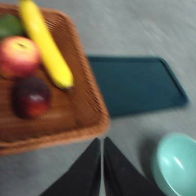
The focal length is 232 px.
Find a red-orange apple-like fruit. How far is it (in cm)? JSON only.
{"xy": [17, 56], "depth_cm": 36.7}
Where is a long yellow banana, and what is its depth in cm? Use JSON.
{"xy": [44, 41], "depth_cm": 42.9}
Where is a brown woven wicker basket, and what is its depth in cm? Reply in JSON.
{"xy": [82, 119], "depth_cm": 40.2}
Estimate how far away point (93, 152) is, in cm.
10.3
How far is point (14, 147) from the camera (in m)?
0.30
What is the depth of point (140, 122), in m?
0.48
